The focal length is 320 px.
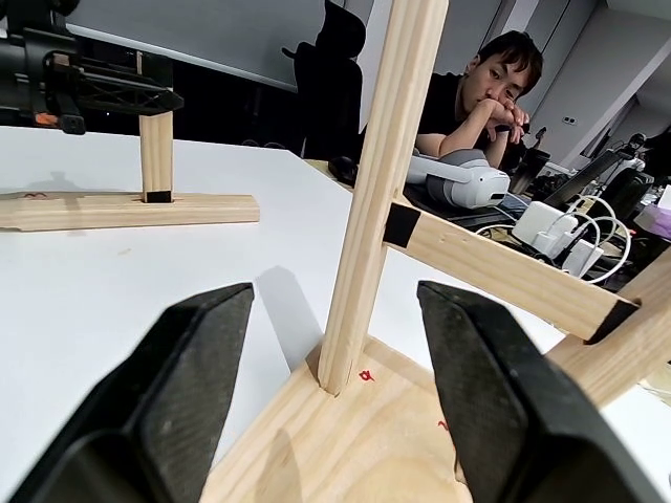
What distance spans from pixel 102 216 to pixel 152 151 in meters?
0.08

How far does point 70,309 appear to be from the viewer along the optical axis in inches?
8.56

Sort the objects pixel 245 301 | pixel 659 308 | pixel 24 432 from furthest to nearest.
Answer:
pixel 24 432 → pixel 659 308 → pixel 245 301

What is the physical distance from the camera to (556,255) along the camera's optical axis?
493mm

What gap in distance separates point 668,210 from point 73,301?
4.133 ft

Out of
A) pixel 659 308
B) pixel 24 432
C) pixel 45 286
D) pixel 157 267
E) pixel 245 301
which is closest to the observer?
pixel 245 301

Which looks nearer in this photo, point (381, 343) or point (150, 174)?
point (381, 343)

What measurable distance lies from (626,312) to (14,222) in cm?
41.3

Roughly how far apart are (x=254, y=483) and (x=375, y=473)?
60 mm

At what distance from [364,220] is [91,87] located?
220 mm

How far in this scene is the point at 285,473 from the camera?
151 millimetres

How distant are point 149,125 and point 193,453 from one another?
0.987 feet

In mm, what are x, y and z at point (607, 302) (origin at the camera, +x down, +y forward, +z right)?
(14, 142, 122)

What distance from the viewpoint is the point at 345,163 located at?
0.67m

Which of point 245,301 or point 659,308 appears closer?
point 245,301

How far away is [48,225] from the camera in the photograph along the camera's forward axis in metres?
0.27

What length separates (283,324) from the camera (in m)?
0.26

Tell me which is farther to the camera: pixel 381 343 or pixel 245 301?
pixel 381 343

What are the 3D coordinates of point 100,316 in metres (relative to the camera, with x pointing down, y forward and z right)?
(0.032, 0.220, -0.162)

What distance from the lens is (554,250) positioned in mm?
495

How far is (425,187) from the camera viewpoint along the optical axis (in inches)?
26.42

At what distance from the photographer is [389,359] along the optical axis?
0.23 meters

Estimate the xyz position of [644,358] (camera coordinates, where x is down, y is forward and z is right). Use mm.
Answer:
(37, 131, 129)
